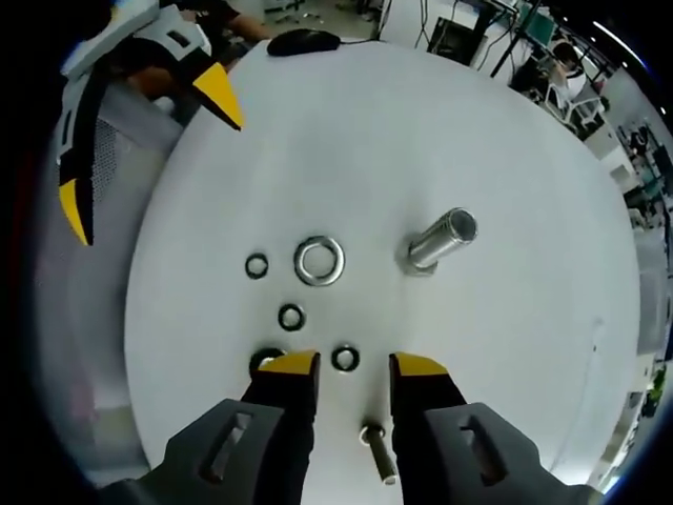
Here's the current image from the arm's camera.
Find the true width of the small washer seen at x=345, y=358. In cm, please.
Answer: 1.8 cm
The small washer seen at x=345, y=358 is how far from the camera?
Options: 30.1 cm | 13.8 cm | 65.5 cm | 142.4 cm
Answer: 13.8 cm
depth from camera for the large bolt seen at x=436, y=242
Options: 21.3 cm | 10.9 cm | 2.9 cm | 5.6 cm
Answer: 10.9 cm
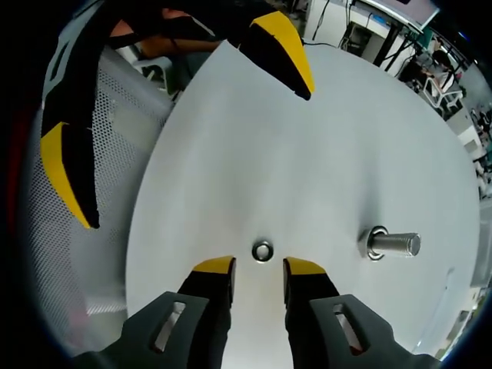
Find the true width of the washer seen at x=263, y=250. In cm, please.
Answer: 1.9 cm
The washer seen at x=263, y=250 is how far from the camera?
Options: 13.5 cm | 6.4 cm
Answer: 13.5 cm
